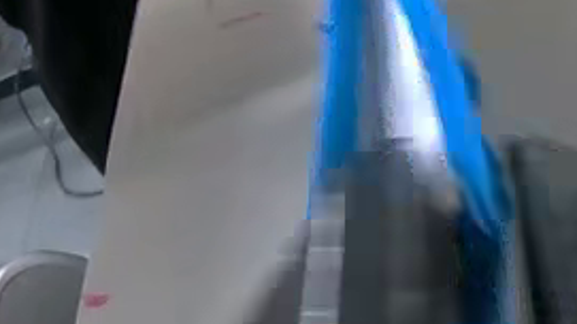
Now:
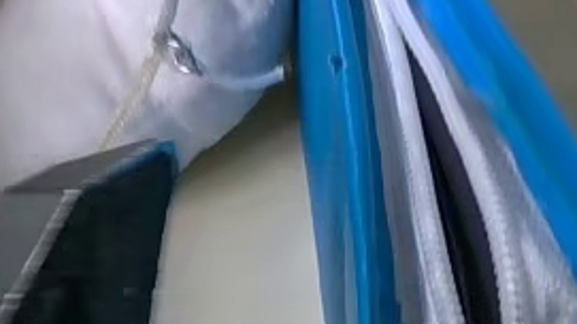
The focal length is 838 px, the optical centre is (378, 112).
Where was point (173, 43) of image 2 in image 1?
moved
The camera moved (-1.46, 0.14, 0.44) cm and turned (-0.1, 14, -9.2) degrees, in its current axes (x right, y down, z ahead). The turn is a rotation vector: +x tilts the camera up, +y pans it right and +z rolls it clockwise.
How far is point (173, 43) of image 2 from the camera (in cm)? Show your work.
In image 1: it moved, so can't triangulate
Depth: about 17.2 cm
